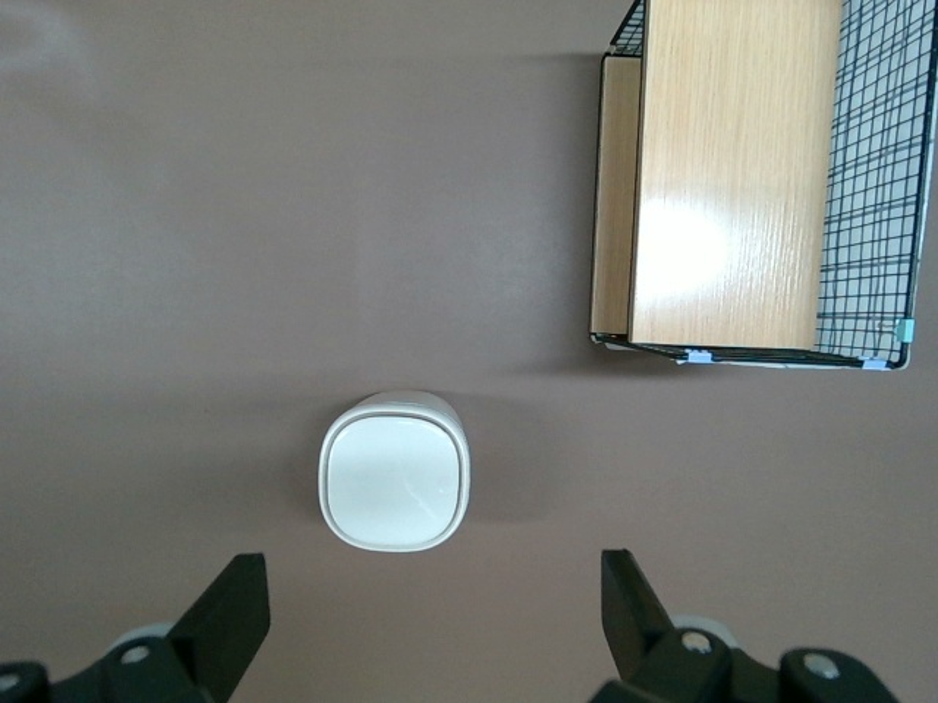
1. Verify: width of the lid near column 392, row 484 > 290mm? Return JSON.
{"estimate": false}
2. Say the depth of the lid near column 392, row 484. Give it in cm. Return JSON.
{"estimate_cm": 49}
